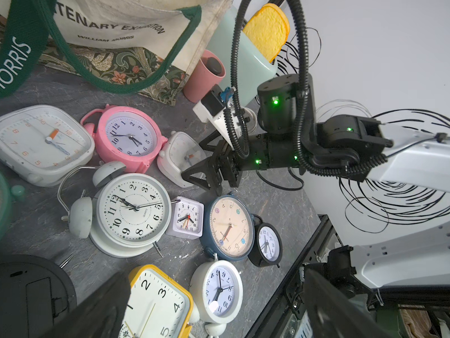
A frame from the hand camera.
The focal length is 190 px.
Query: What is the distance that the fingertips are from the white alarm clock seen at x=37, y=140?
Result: 29.1 centimeters in a straight line.
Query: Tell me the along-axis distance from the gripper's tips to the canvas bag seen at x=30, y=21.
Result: It's 21.8 centimeters.
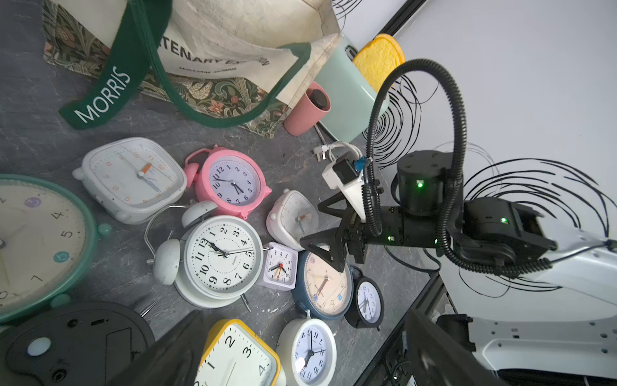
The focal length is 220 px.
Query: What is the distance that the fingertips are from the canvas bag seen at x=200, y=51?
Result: 27.3 centimeters in a straight line.
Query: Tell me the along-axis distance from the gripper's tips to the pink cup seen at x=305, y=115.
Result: It's 43.2 centimeters.
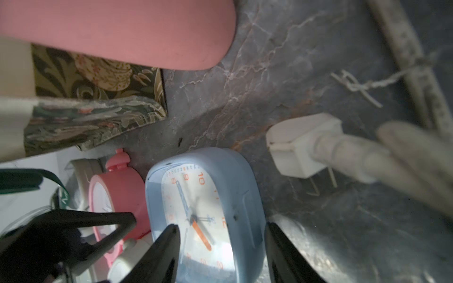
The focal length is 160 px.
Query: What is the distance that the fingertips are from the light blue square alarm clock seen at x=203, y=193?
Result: 2.5 centimeters in a straight line.
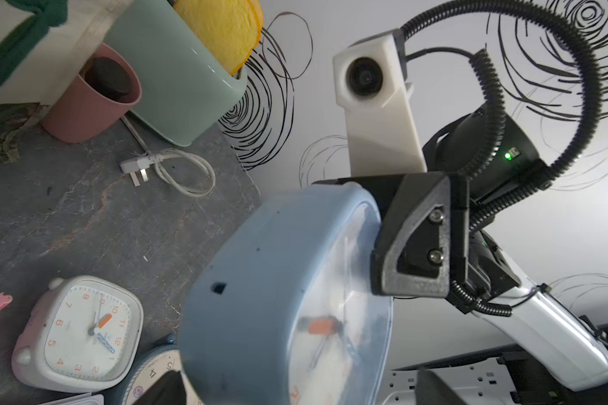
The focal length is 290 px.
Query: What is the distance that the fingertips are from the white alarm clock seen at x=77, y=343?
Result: 27.0 centimeters in a straight line.
